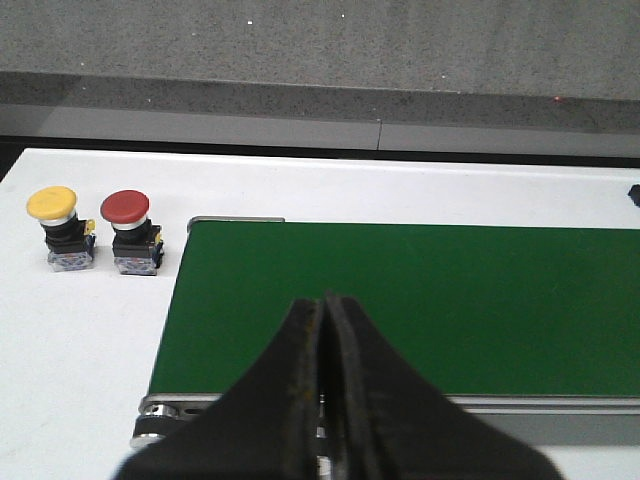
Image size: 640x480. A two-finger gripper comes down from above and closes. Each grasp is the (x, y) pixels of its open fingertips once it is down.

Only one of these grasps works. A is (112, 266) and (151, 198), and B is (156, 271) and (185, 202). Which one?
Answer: A

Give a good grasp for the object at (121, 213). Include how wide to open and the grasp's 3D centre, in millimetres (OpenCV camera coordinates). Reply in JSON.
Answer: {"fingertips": [[96, 240], [167, 220]], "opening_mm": 59, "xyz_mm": [-163, 11, 428]}

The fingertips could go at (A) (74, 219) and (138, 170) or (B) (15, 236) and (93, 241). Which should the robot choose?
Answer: B

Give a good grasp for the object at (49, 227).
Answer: [[25, 239], [98, 213]]

